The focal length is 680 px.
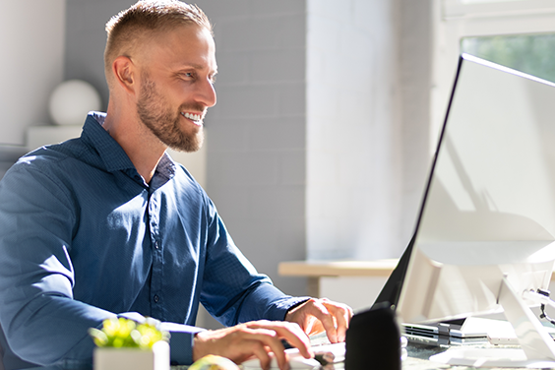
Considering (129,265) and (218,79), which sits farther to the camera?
(218,79)

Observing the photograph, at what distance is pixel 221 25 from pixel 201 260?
4.57 ft

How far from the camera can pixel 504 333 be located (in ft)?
3.91

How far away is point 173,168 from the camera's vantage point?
1555 mm

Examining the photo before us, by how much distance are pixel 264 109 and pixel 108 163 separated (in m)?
1.26

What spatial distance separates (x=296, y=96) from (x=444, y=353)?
1.58 meters

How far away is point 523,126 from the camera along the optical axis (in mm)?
983

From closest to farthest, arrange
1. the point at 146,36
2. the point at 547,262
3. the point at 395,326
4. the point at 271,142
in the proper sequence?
1. the point at 395,326
2. the point at 547,262
3. the point at 146,36
4. the point at 271,142

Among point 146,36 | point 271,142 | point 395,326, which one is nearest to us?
point 395,326

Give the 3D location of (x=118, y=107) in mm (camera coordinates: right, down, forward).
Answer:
(-360, -175, 1538)

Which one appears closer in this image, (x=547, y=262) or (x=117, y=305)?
(x=547, y=262)

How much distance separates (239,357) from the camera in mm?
912

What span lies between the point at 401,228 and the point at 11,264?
86.8 inches

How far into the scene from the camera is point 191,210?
1.54 meters

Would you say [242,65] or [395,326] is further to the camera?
[242,65]

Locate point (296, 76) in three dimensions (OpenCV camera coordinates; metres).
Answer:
(0.07, -0.41, 2.54)

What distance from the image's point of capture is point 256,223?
2.58 meters

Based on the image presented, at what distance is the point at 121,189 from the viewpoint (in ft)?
4.54

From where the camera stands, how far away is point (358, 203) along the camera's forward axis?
9.08 feet

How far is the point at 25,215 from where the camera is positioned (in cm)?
113

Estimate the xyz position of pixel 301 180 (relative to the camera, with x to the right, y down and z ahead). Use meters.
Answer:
(0.09, -0.02, 2.52)

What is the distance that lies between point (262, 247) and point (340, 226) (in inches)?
13.2

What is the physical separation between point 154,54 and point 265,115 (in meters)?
1.11
